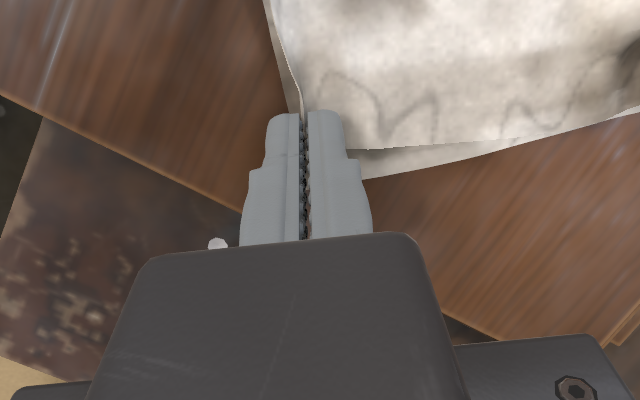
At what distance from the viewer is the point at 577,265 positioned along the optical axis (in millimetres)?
194

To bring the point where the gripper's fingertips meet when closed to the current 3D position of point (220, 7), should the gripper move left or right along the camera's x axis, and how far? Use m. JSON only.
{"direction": "left", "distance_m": 0.029}

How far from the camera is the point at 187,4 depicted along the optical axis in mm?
156

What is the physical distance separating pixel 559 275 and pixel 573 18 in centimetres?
10.2

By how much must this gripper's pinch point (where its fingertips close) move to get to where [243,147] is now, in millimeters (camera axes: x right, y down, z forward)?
(-24, 4, 6)

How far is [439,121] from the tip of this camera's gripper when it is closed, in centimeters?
4.9

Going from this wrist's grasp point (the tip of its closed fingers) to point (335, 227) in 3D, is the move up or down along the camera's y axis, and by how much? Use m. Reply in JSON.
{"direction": "down", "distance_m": 0.030}

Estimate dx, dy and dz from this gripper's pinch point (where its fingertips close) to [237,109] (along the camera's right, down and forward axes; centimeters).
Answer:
(-2.5, -0.9, 0.2)

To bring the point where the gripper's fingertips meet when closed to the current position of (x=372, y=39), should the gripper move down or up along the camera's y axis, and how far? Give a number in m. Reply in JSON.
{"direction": "up", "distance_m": 0.031}

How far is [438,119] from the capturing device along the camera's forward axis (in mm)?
170

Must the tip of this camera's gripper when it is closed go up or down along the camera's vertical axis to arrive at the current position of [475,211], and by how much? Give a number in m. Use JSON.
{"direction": "down", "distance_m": 0.028}

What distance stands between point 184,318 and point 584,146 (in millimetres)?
178

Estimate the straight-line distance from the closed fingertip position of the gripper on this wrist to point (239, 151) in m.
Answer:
0.03

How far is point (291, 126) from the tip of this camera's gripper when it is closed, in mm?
15

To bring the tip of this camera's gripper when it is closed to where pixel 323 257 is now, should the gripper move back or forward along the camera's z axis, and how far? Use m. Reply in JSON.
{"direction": "back", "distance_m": 0.119}

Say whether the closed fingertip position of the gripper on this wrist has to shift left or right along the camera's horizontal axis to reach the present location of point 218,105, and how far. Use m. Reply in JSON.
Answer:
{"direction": "left", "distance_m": 0.032}

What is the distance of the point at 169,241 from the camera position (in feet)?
0.78

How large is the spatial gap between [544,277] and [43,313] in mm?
252

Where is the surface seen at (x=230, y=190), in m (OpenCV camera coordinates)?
(-0.034, -0.004, 0.179)

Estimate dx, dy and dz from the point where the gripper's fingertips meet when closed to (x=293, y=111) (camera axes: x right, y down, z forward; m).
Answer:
(-0.005, -0.008, 0.002)
